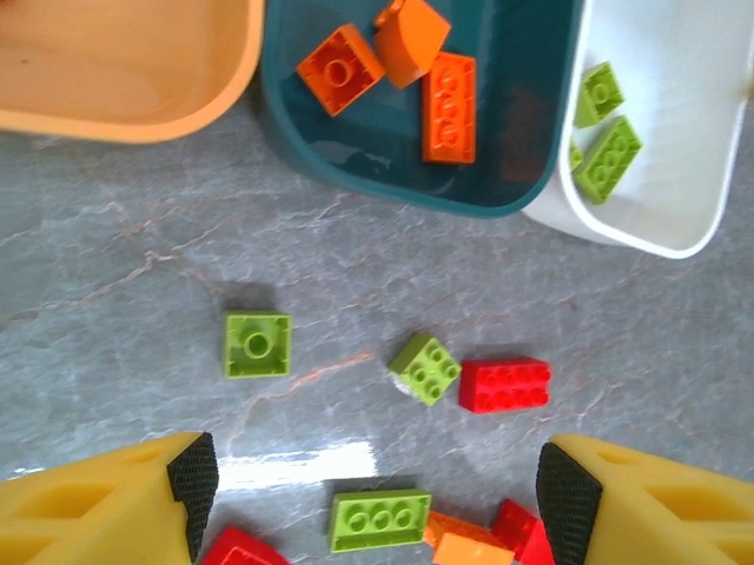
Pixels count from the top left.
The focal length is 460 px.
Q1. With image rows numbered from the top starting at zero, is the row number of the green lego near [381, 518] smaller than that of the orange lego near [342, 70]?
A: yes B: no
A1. B

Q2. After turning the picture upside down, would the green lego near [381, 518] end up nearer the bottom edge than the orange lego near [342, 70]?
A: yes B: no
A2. B

